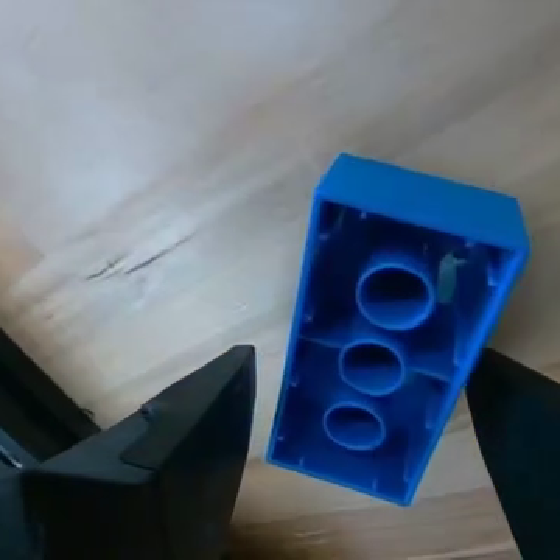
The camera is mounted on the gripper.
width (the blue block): 0.03 m
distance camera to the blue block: 0.09 m
